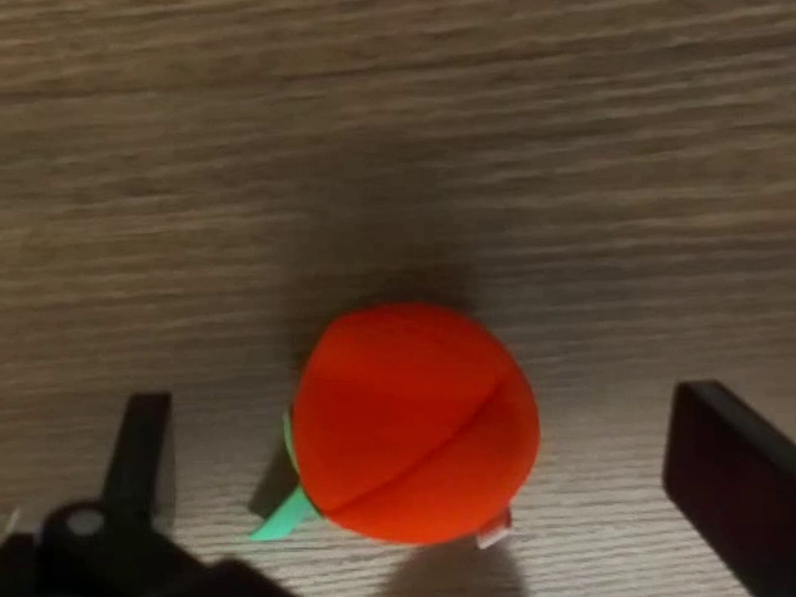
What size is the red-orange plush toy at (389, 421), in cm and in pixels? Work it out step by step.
Actual size ≈ 4.9 cm
Opposite edges: (287, 419), (539, 426)
Apparent size = √((539 − 287)² + (426 − 419)²) = 252 px
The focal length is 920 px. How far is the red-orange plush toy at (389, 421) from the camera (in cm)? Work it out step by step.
Distance from the camera = focal length × actual size / apparent size = 920 × 4.9 / 252 = 17.9 cm
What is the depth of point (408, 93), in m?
0.189
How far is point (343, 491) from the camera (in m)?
0.178
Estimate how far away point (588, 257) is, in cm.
20.4
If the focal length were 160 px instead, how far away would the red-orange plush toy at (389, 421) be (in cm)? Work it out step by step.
Distance from the camera = focal length × actual size / apparent size = 160 × 4.9 / 252 = 3.1 cm
